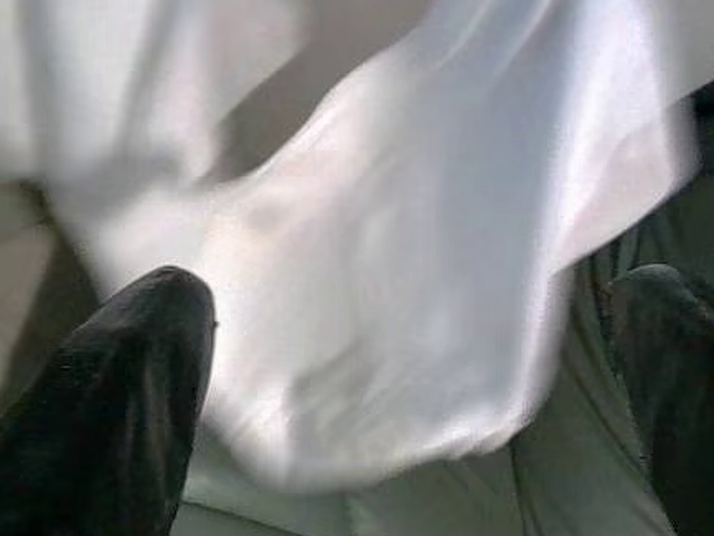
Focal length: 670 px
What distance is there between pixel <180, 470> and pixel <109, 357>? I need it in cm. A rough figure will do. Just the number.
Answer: 3
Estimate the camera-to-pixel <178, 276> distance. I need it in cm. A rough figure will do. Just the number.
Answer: 10
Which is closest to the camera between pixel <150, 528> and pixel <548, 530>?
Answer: pixel <150, 528>
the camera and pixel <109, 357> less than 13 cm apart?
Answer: yes
